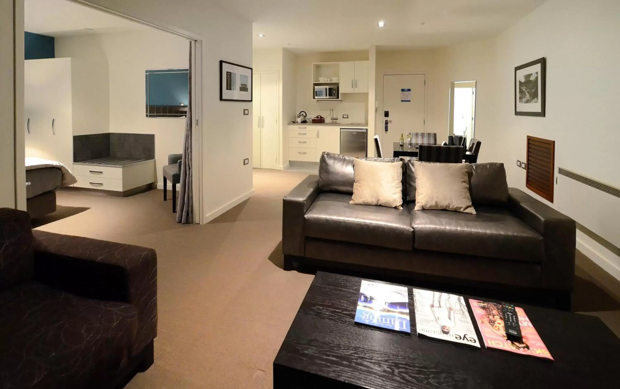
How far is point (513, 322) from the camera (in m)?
1.55
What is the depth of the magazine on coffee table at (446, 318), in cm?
160.3
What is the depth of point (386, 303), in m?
1.69
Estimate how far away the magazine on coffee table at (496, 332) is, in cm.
150.0
